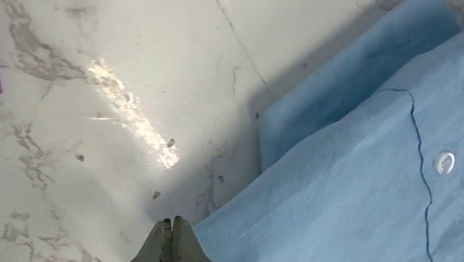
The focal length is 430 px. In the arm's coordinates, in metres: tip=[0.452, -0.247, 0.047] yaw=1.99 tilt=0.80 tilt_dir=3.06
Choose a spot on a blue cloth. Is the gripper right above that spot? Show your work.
Blue cloth: at (355, 223)
Where the gripper would land: (136, 206)
Error right in the picture ≈ 0.103 m
Error up in the picture ≈ -0.015 m
Picture right, in the arm's axes = (cos(yaw), sin(yaw)) = (cos(1.99), sin(1.99)) = (-0.407, 0.913)
Picture up, in the arm's axes = (-sin(yaw), cos(yaw)) = (-0.913, -0.407)
Move = error right × picture right + error up × picture up = 0.103 × (-0.407, 0.913) + (-0.015) × (-0.913, -0.407) = (-0.028, 0.100) m
Goal = tip + move = (0.452, -0.247) + (-0.028, 0.100) = (0.424, -0.147) m
Length of the move = √((-0.028)² + 0.100²) = 0.104 m
Lined up (within 0.02 m)? 0.104 ≥ 0.02, so no
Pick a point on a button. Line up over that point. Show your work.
Button: at (444, 164)
Where the gripper would land: (136, 206)
Error right in the picture ≈ 0.165 m
Error up in the picture ≈ 0.009 m
Picture right, in the arm's axes = (cos(yaw), sin(yaw)) = (cos(1.99), sin(1.99)) = (-0.407, 0.913)
Picture up, in the arm's axes = (-sin(yaw), cos(yaw)) = (-0.913, -0.407)
Move = error right × picture right + error up × picture up = 0.165 × (-0.407, 0.913) + 0.009 × (-0.913, -0.407) = (-0.075, 0.147) m
Goal = tip + move = (0.452, -0.247) + (-0.075, 0.147) = (0.377, -0.100) m
Length of the move = √((-0.075)² + 0.147²) = 0.165 m
Lined up before the move (within 0.02 m)? 0.165 ≥ 0.02, so no
